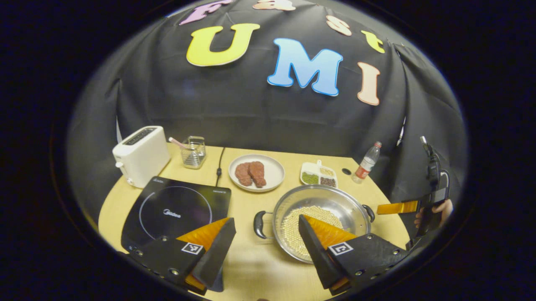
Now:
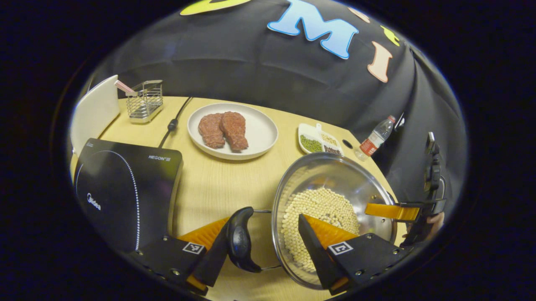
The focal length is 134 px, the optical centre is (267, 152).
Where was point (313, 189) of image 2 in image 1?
[306, 206]
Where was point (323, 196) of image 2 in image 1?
[314, 210]
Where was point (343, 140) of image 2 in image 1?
[343, 169]
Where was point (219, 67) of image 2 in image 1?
[241, 125]
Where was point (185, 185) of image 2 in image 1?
[231, 208]
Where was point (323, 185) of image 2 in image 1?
[314, 204]
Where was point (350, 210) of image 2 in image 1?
[335, 220]
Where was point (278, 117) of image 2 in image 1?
[286, 161]
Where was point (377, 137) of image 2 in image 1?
[366, 163]
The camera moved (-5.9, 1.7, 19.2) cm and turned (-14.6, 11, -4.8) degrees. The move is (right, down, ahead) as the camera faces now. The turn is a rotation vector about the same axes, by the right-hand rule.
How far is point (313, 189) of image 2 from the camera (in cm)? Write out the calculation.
Same point in image 1: (306, 206)
Lens distortion: too large to triangulate
Depth by eye ~ 25.0 cm
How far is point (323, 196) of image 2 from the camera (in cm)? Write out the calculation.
Same point in image 1: (314, 210)
Lens distortion: too large to triangulate
Depth by eye ~ 24.5 cm
